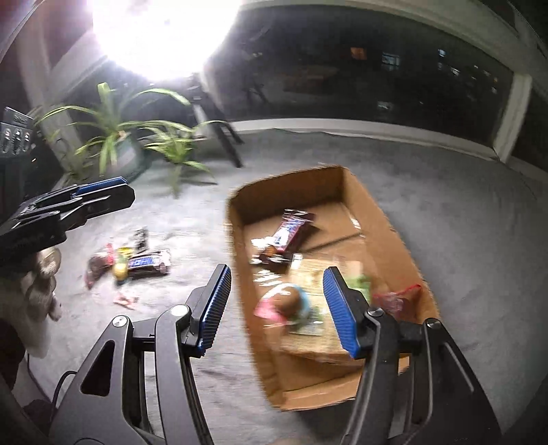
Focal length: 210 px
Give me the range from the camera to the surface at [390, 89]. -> About 37.3 cm
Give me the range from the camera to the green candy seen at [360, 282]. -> About 19.6 cm
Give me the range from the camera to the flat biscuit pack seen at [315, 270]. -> About 21.7 cm
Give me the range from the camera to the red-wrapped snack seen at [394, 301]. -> About 17.4 cm
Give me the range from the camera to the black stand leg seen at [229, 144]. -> About 37.8 cm
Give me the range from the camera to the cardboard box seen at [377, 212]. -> About 22.8 cm
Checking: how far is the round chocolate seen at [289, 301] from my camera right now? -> About 17.4 cm
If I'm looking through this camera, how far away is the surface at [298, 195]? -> About 30.6 cm
